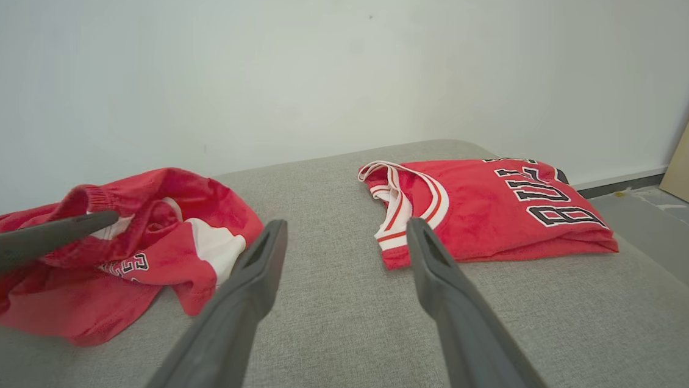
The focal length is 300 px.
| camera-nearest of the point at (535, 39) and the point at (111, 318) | the point at (111, 318) |
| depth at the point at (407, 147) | 51.7 cm |
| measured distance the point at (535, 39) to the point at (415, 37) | 27.7 cm |
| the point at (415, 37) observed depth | 62.4 cm |
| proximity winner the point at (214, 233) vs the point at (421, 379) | the point at (421, 379) |
